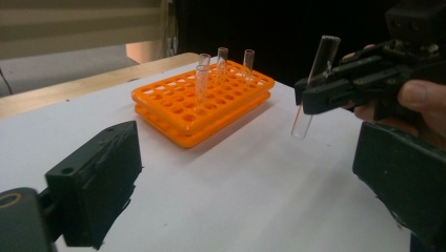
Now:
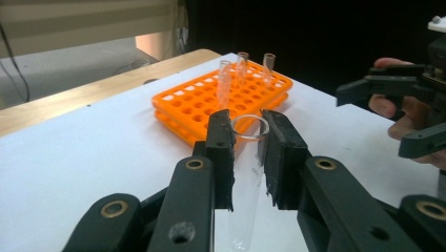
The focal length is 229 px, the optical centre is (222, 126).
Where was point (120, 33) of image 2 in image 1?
[110, 40]
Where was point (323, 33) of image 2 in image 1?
[308, 42]
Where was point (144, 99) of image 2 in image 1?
[126, 95]
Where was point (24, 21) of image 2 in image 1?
[10, 25]
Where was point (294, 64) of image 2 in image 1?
[281, 72]
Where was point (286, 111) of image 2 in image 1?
[269, 110]
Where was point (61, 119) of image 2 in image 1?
[37, 112]
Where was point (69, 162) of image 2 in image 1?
[41, 153]
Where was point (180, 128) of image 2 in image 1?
[159, 122]
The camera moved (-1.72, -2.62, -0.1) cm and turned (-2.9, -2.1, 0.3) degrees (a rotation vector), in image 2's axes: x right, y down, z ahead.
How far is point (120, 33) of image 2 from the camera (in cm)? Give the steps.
Match in image 1: (110, 40)
Lens distortion: small
Without the rotation = (110, 40) rotated by (2.9, 2.1, -0.3) degrees = (118, 29)
Shift in y = 29 - 33 = -4 px, too small to triangulate
Depth by eye: about 154.3 cm
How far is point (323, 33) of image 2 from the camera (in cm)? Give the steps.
Match in image 1: (308, 42)
Lens distortion: small
Without the rotation = (308, 42) rotated by (2.9, 2.1, -0.3) degrees = (319, 27)
Shift in y = 27 - 33 = -6 px, too small to triangulate
Depth by eye: about 99.8 cm
